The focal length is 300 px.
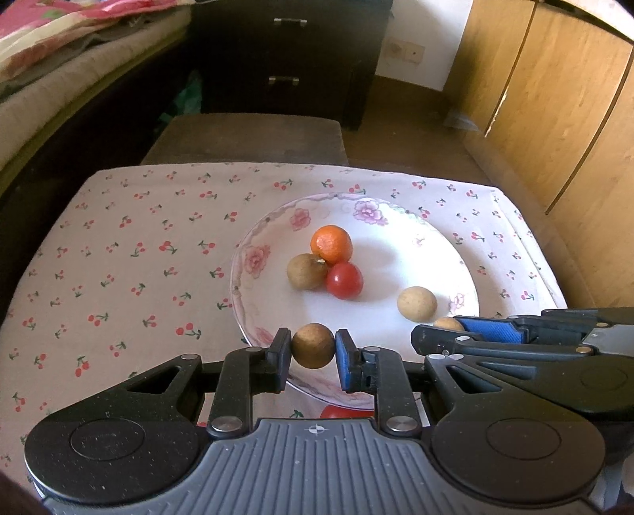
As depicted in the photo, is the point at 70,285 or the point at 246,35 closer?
the point at 70,285

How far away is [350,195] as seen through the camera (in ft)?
0.86

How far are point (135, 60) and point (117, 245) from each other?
444 mm

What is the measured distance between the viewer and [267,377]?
10.3cm

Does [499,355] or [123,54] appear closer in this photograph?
[499,355]

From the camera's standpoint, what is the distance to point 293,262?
217mm

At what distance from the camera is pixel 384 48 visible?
994mm

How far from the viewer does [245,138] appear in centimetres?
37.7

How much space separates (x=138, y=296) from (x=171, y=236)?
6.9 cm

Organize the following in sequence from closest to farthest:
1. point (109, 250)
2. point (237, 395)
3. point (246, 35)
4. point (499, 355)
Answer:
point (237, 395), point (499, 355), point (109, 250), point (246, 35)

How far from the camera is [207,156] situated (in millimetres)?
343

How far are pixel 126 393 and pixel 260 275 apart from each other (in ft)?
0.51

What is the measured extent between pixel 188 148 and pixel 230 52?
1.918 feet

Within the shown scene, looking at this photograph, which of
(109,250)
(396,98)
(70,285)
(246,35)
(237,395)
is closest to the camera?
(237,395)

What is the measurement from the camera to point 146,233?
250 mm

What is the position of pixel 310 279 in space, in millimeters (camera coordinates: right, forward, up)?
(-3, 213, -9)

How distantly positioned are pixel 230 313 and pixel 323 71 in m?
0.84

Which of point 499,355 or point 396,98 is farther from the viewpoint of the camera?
point 396,98

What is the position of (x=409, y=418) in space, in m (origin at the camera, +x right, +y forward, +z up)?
(0.022, 0.062, -0.036)

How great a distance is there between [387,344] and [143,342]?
0.18 metres

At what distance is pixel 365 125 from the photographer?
98.5 cm

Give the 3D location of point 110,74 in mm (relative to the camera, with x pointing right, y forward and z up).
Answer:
(-344, 327, 325)

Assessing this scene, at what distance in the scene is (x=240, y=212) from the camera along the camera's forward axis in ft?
0.93
